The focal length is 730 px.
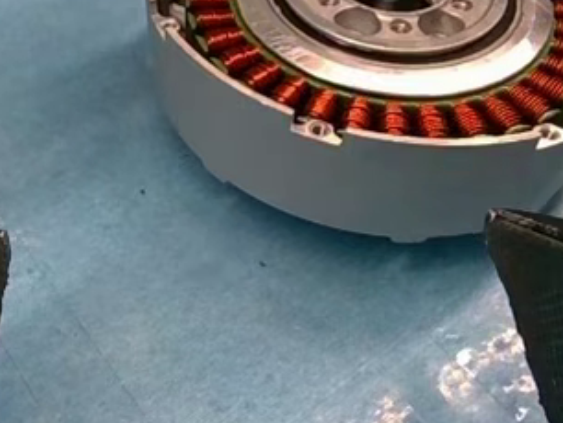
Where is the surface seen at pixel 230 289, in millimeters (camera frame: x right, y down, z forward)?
(-9, 13, 128)

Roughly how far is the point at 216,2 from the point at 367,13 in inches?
1.09

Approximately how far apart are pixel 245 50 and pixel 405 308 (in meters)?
0.052

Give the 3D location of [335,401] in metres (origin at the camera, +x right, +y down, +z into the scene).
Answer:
(0.008, 0.029, 0.117)

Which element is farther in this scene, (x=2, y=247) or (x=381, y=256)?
(x=381, y=256)

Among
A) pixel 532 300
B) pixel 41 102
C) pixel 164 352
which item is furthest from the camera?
pixel 41 102

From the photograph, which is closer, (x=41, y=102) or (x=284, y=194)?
(x=284, y=194)

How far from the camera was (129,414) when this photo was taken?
112mm

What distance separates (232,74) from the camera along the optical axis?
12.3 centimetres

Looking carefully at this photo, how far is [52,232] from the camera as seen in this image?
131mm

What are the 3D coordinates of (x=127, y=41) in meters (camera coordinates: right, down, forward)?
(-0.036, -0.040, 0.164)

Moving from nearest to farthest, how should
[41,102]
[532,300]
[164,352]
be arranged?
[532,300], [164,352], [41,102]

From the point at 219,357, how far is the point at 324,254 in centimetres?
2.8

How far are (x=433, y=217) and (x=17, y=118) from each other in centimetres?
8.6

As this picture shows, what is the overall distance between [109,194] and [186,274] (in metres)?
0.024

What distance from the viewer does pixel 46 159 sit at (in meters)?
0.141

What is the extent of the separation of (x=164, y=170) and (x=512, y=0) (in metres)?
0.073

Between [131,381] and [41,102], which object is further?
[41,102]

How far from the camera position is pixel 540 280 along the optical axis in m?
0.095

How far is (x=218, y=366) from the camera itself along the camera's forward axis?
0.390 feet

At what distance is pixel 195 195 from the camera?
0.140 meters

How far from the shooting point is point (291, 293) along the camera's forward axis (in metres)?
0.128

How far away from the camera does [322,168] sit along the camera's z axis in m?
0.113
